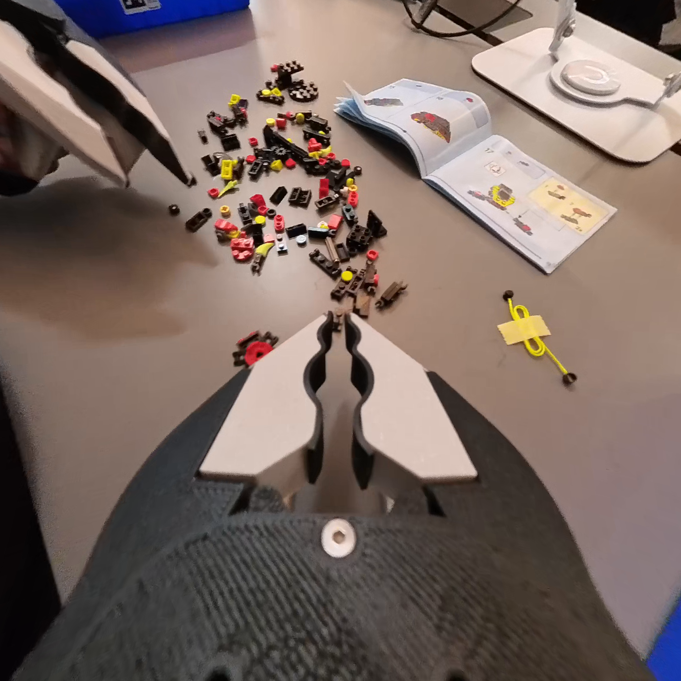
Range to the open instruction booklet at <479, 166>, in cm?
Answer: About 26.3 cm.
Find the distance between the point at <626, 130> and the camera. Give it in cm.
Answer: About 29.1 cm.
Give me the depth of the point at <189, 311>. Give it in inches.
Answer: About 7.8 in.
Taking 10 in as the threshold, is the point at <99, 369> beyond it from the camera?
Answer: No.
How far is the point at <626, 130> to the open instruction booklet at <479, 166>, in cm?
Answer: About 17.4 cm.
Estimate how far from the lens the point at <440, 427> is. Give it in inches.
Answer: About 3.0 in.
